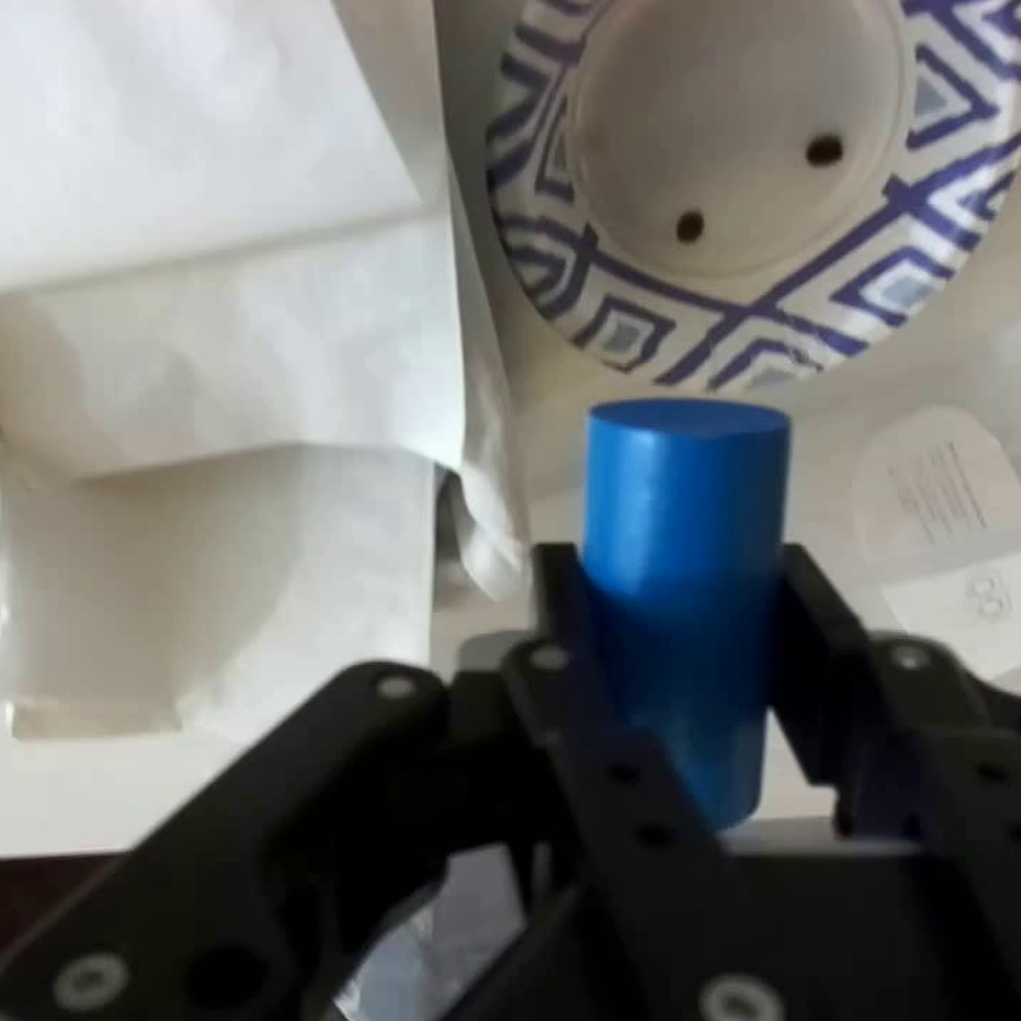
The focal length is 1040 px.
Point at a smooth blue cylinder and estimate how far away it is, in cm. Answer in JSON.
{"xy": [684, 455], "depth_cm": 14.1}
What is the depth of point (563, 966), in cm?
8.2
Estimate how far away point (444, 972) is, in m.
0.482
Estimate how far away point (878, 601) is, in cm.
42.0
